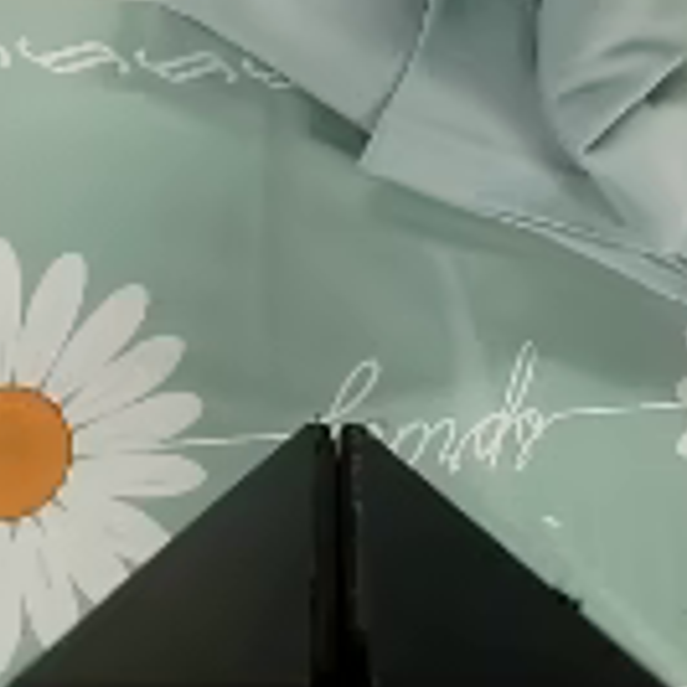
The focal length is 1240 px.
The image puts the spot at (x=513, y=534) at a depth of 43 centimeters.
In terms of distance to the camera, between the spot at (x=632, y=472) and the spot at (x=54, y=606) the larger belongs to the spot at (x=632, y=472).
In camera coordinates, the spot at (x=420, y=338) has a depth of 41 centimeters.
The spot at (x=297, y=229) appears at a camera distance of 39 centimeters.
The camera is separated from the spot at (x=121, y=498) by 36 centimeters.
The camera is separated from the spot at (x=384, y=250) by 41 centimeters.
